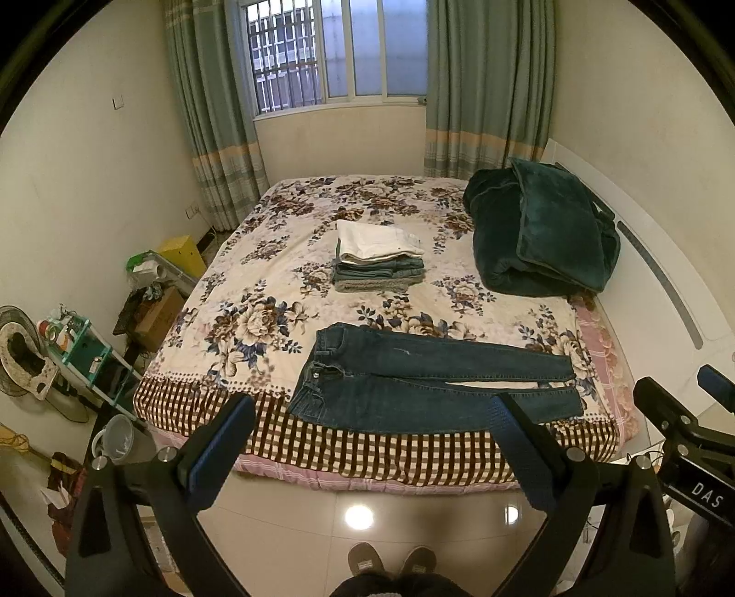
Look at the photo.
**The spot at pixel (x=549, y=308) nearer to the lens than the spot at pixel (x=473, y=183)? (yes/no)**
yes

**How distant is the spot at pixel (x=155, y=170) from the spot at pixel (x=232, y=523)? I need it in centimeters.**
Approximately 223.1 cm.

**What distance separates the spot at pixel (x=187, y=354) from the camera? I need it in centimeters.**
The depth is 85.1 cm.

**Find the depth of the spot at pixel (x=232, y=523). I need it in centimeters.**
It's about 82.6 cm away.

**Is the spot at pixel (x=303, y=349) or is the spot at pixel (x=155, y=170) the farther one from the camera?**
the spot at pixel (x=155, y=170)

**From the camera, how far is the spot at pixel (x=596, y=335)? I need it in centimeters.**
Roughly 83.5 cm from the viewpoint.

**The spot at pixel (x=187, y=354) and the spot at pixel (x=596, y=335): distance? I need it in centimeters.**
Close to 156.7 cm.

